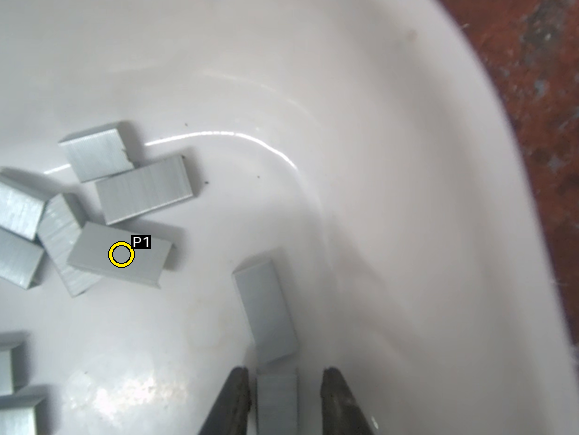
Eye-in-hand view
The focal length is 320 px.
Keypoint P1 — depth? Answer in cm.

9.3 centimetres

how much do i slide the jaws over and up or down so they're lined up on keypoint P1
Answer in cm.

left: 4.6 centimetres, up: 3.3 centimetres

